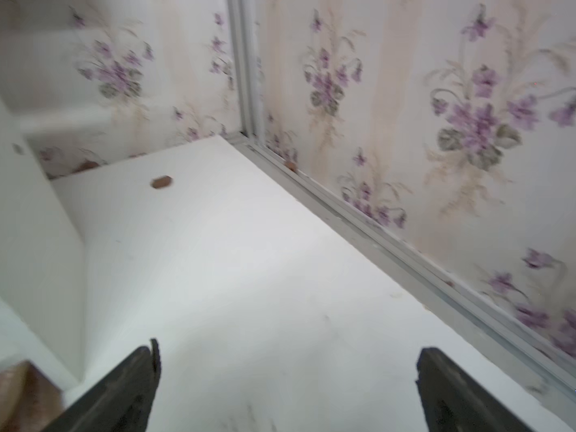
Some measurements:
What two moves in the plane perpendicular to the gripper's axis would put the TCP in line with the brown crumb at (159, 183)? 19.8 centimeters left, then 7.6 centimeters down
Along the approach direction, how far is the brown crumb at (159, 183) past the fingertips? roughly 34.2 centimeters
